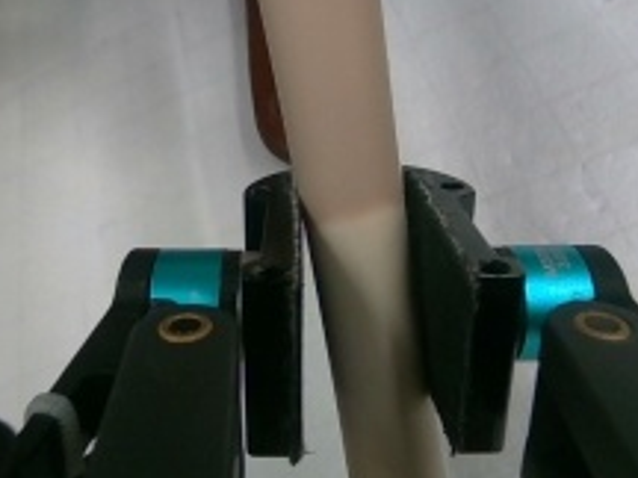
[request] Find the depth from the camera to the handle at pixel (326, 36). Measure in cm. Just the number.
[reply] 8.0
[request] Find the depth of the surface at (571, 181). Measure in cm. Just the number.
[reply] 15.7
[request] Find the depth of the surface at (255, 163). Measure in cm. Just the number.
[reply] 19.2
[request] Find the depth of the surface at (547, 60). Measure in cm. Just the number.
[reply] 17.3
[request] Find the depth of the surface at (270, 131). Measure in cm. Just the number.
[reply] 17.9
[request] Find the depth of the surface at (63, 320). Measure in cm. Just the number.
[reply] 19.3
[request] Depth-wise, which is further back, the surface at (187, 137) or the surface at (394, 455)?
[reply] surface at (187, 137)
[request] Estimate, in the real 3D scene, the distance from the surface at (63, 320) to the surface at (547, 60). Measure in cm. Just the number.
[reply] 15.8
